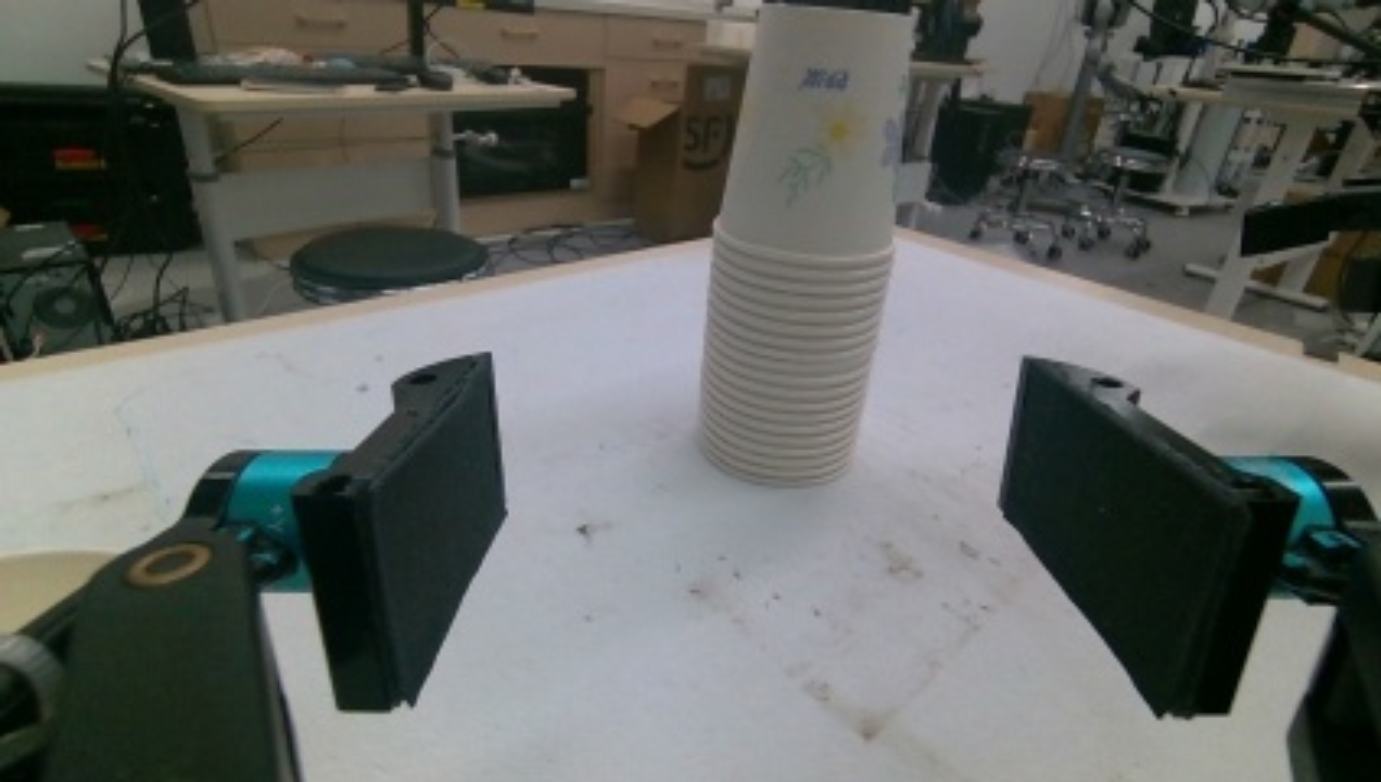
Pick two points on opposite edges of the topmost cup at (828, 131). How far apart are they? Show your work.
Real size ≈ 5.6 cm
Endpoints: (741, 122), (899, 139)
Apparent size = √((899 − 741)² + (139 − 122)²) = 159 px
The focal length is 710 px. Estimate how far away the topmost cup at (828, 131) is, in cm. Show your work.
Depth = focal length × real size / apparent size = 710 × 5.6 / 159 = 25.0 cm
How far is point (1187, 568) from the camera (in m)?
0.070
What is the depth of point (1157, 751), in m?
0.199
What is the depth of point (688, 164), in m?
2.633
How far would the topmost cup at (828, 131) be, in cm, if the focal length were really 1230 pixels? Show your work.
Depth = focal length × real size / apparent size = 1230 × 5.6 / 159 = 43.3 cm
